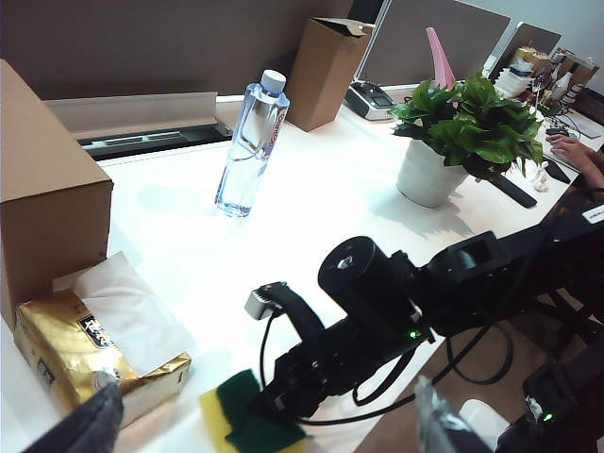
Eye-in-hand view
<question>Guess how far the spot at pixel 445,150 is from the lens.</question>
<answer>83.2 cm</answer>
<question>Depth estimate for the spot at pixel 543,136, please.</question>
<answer>189.3 cm</answer>
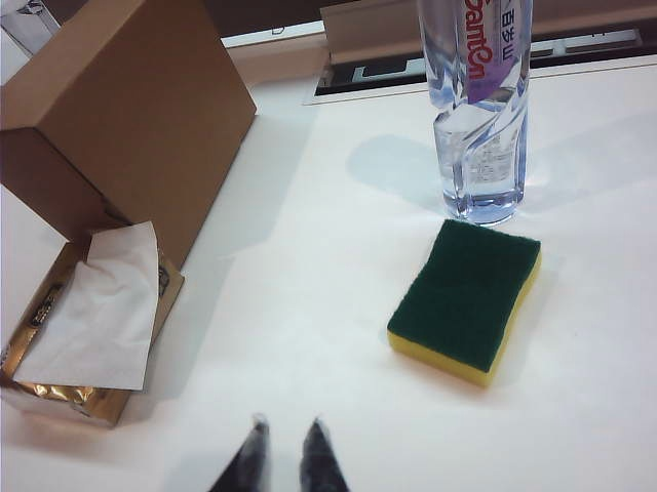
<question>Guess how far the bottle near 478,101 is from the lens.</question>
<answer>28.2 cm</answer>
<question>Depth estimate for the sponge near 467,296, please.</question>
<answer>31.0 cm</answer>
